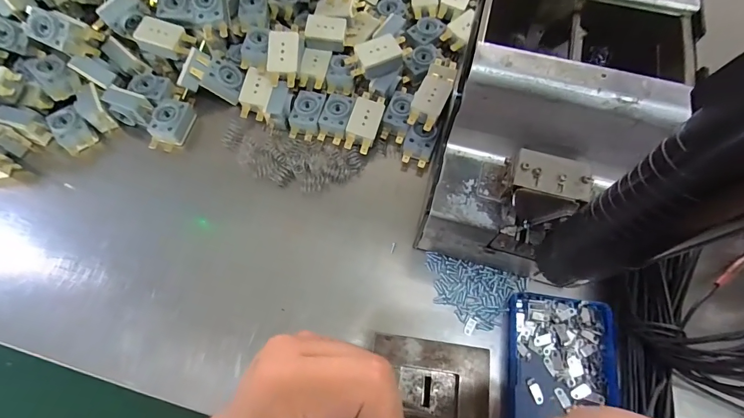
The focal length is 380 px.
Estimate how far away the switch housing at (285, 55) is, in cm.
34.6
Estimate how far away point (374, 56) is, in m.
0.334
